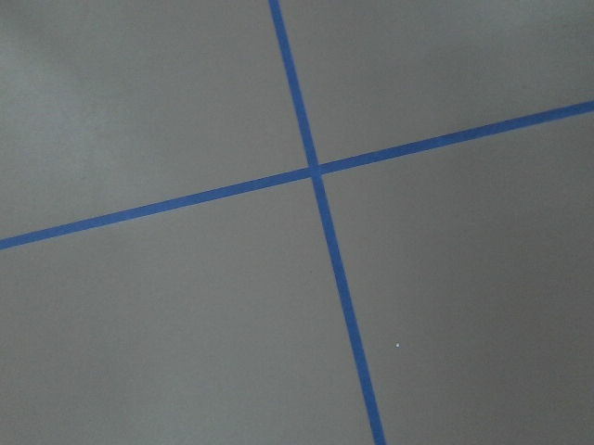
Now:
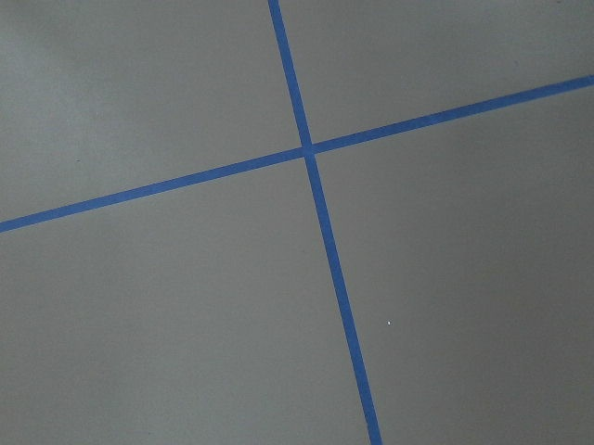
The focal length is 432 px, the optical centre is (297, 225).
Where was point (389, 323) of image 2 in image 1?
[397, 345]
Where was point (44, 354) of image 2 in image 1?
[48, 372]
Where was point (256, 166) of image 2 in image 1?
[263, 186]
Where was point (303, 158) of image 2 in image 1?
[309, 179]
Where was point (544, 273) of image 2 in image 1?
[549, 297]
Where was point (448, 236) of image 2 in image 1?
[454, 259]
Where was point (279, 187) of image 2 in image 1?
[286, 207]
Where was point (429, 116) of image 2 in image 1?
[436, 138]
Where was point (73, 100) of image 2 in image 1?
[78, 117]
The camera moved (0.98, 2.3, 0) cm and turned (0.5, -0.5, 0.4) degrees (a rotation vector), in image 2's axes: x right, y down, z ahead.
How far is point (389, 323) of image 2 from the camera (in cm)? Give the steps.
In image 1: (397, 345)
Lens distortion: small
Without the rotation = (397, 345) rotated by (-0.5, 0.5, -0.4) degrees = (402, 349)
Parallax in y = 349 - 323 = 26 px
Pixels from centre = 349 - 225 = 124 px
Depth = (focal length × move down - pixels from centre × move ahead) / parallax = (432 × 2.3 - 124 × 0) / 26 = (993.6 - 0) / 26 = 993.6 / 26 = 38.2 cm
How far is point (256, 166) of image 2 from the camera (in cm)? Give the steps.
In image 1: (263, 186)
Lens distortion: small
Without the rotation = (263, 186) rotated by (-0.5, 0.5, -0.4) degrees = (267, 190)
Parallax in y = 190 - 166 = 24 px
Pixels from centre = 190 - 225 = -35 px
Depth = (focal length × move down - pixels from centre × move ahead) / parallax = (432 × 2.3 - (-35) × 0) / 24 = (993.6 - 0) / 24 = 993.6 / 24 = 41.4 cm
